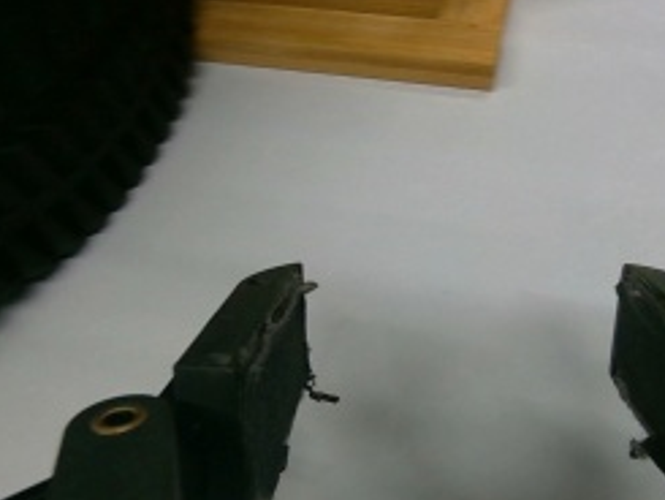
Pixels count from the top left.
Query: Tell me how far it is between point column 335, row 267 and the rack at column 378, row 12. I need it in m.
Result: 0.099
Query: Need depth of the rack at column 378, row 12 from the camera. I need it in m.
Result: 0.197
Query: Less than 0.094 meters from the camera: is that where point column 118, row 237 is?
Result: no
